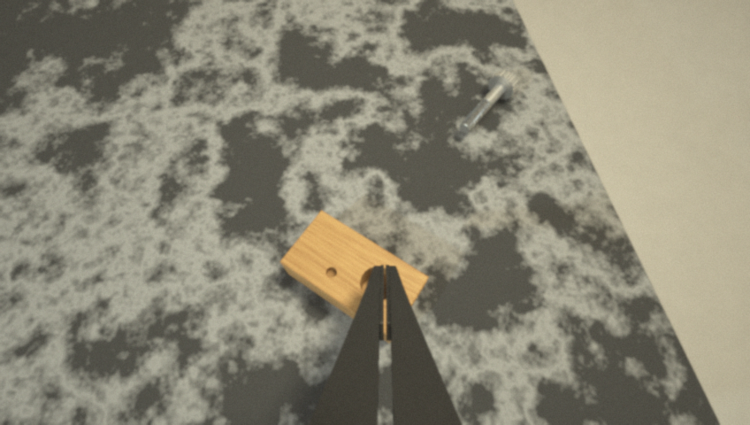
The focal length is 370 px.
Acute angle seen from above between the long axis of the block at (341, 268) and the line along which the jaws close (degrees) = 33
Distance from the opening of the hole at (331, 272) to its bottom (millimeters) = 5
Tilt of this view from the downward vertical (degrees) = 25
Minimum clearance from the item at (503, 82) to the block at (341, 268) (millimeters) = 102
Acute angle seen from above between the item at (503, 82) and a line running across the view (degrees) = 51
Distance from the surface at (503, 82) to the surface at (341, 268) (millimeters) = 169
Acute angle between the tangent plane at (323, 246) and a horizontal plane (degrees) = 0
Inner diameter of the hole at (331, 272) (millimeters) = 6
